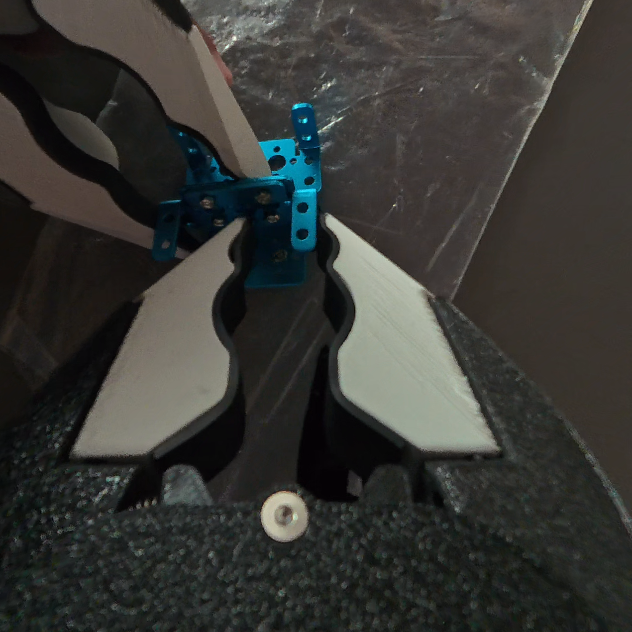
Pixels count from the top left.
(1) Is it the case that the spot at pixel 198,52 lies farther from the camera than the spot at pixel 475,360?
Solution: Yes
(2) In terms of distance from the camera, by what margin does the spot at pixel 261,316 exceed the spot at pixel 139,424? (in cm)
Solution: My estimate is 10.2 cm.
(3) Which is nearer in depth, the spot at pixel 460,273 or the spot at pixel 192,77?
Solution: It looks like the spot at pixel 192,77 is nearer.
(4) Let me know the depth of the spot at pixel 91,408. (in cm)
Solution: Somewhere near 7.0 cm.
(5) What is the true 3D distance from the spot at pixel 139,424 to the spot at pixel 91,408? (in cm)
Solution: Roughly 1.0 cm in a straight line.
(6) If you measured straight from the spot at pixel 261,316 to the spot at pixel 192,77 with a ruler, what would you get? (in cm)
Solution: It's about 9.4 cm.
